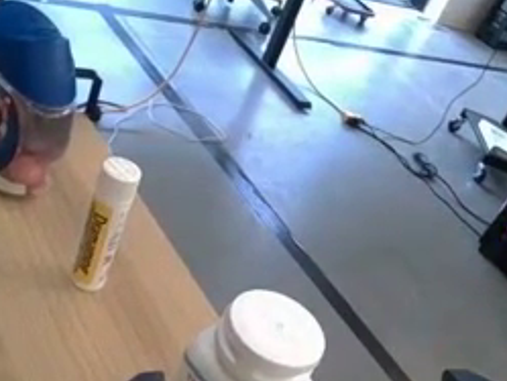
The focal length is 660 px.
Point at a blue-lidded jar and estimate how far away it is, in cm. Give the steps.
Location: (19, 80)
Edges: (5, 191), (31, 6)
Size in the image = √((31 − 5)² + (191 − 6)²) = 187 px
True size ≈ 9.7 cm
Distance from the camera = focal length × true size ÷ size in the image = 660 × 9.7 ÷ 187 = 34.2 cm
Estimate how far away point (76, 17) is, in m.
2.903
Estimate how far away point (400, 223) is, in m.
2.661
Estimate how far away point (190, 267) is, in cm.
197.2
